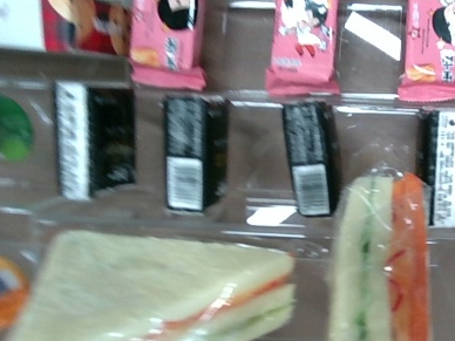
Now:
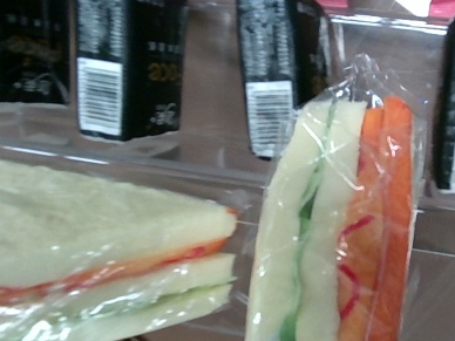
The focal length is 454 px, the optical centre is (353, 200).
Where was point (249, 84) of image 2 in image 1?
[294, 168]
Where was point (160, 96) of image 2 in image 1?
[219, 176]
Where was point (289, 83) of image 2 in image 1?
[322, 165]
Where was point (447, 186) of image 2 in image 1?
[431, 223]
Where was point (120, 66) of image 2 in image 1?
[199, 161]
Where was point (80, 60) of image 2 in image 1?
[169, 158]
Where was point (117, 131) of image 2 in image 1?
[197, 206]
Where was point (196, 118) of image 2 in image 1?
hidden
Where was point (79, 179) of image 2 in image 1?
[183, 244]
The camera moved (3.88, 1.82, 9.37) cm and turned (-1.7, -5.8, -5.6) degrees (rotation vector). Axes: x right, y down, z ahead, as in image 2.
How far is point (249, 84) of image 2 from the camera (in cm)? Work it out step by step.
In image 1: (294, 168)
Lens distortion: small
Without the rotation = (294, 168) rotated by (1.7, 5.8, 5.6) degrees = (344, 151)
Disparity in x = 344 - 249 = 95 px
Pixels from centre = 344 - 353 = -9 px
Depth = (focal length · move right - pixels from centre · move ahead) / disparity = (454 · 3.88 - (-9) · 9.37) / 95 = (1761.52 - (-84.33)) / 95 = 1845.85 / 95 = 19.4 cm
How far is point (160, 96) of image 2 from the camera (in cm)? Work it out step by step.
In image 1: (219, 176)
Lens distortion: small
Without the rotation = (219, 176) rotated by (1.7, 5.8, 5.6) degrees = (271, 153)
Disparity in x = 271 - 160 = 111 px
Pixels from centre = 271 - 353 = -82 px
Depth = (focal length · move right - pixels from centre · move ahead) / disparity = (454 · 3.88 - (-82) · 9.37) / 111 = (1761.52 - (-768.34)) / 111 = 2529.86 / 111 = 22.8 cm
